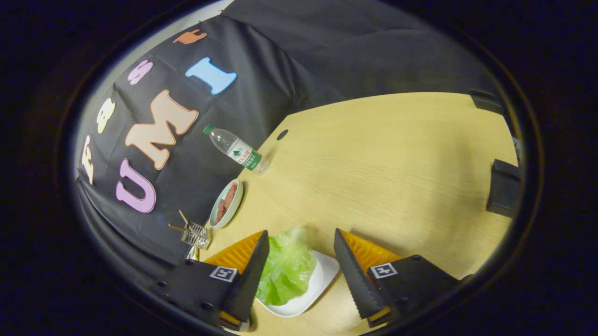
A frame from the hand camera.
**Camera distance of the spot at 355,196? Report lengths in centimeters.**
about 19.5 centimeters

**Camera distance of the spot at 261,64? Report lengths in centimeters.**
about 66.0 centimeters

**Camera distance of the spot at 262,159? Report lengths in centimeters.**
about 44.0 centimeters

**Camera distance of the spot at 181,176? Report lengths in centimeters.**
about 60.1 centimeters

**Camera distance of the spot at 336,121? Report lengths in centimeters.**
about 36.5 centimeters

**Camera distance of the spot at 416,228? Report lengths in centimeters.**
about 11.6 centimeters

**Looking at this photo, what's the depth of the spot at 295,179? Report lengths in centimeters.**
about 31.1 centimeters

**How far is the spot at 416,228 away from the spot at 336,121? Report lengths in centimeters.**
about 33.3 centimeters

